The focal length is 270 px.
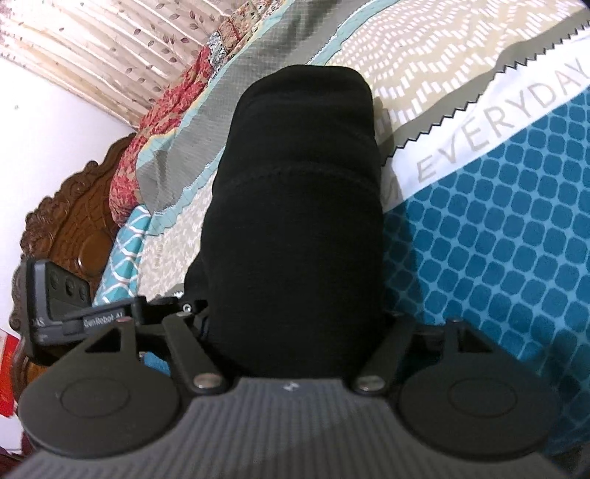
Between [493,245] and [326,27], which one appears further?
[326,27]

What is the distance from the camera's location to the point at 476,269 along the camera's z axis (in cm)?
10.0

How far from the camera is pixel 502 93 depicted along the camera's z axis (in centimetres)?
10.8

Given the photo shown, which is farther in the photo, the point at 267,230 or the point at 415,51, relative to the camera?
the point at 415,51

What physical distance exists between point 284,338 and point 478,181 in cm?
11.6

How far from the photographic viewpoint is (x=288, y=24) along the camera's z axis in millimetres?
438

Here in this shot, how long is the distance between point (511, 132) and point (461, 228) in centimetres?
6.3

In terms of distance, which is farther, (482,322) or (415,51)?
(415,51)

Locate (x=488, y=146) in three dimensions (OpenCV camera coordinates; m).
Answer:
(0.103, -0.051, 0.111)

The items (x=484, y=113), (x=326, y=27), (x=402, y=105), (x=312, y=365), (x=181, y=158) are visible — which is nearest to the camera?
(x=312, y=365)

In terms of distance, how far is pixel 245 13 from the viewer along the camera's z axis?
2.359 ft

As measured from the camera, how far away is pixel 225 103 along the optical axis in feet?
1.936

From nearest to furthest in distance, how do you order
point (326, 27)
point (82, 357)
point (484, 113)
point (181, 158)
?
1. point (82, 357)
2. point (484, 113)
3. point (326, 27)
4. point (181, 158)

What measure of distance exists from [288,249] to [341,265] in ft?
0.063

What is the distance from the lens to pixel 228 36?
2.517 ft

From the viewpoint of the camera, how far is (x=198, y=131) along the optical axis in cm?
65.2

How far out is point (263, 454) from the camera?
0.038 meters

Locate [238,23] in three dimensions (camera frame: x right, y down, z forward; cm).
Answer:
(-19.1, -78.9, 74.1)

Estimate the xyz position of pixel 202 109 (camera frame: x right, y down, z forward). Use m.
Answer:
(-0.230, -0.350, 0.630)

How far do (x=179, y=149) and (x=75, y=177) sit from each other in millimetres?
826

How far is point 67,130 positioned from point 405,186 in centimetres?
179.9

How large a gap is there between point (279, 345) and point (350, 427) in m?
0.043

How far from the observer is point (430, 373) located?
5.6cm
